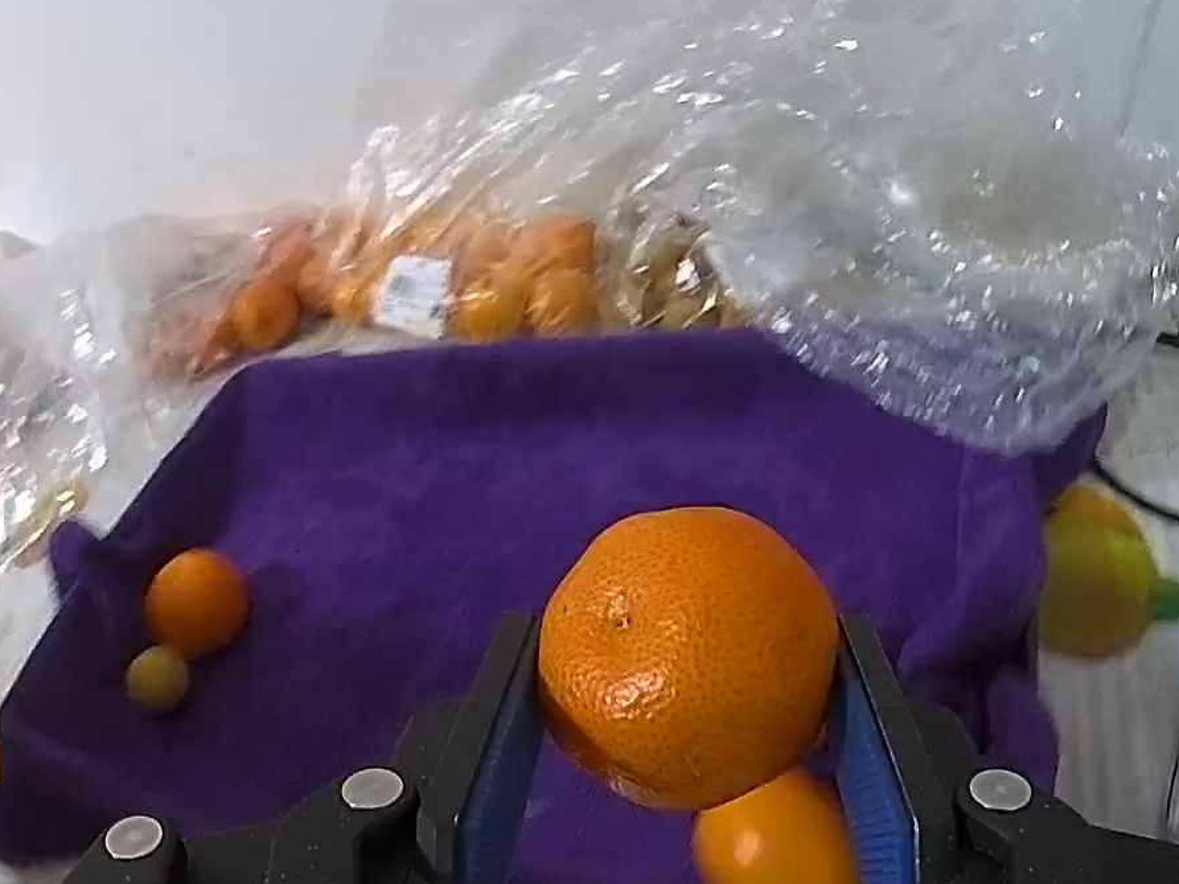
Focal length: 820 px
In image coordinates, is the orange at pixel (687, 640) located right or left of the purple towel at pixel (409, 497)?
Right
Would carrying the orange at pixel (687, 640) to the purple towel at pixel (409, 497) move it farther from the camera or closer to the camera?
Farther
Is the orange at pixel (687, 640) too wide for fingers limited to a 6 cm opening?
No
